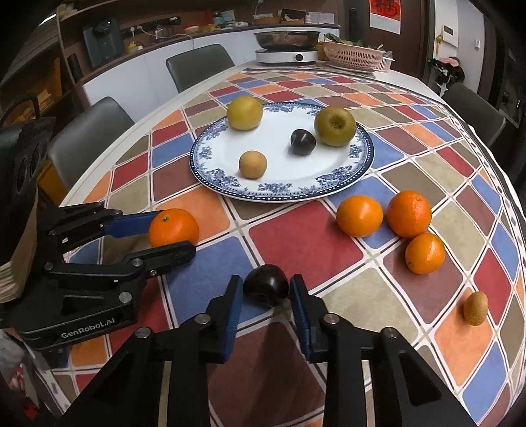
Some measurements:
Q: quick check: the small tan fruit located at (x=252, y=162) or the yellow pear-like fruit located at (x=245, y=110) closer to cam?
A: The small tan fruit.
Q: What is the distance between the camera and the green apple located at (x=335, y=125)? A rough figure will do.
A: 19 cm.
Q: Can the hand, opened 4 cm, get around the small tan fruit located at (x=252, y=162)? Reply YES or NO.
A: YES.
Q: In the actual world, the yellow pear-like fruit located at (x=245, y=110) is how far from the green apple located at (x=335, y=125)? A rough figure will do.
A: 11 cm.
